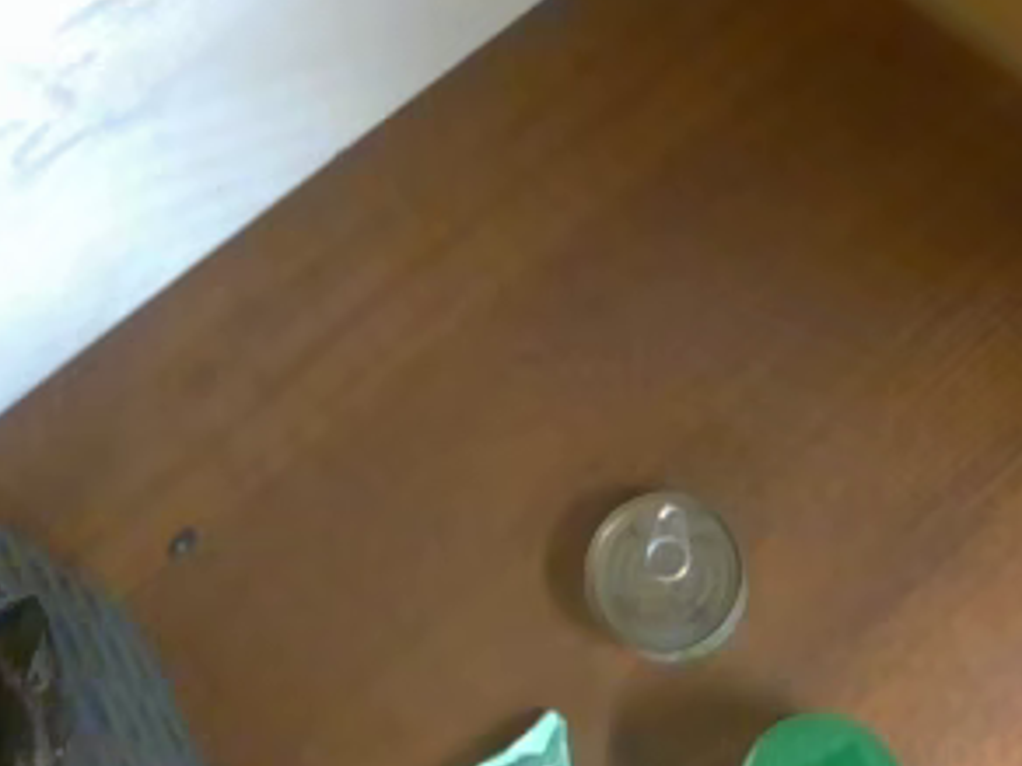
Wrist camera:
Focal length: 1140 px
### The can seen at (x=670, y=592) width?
78 millimetres.

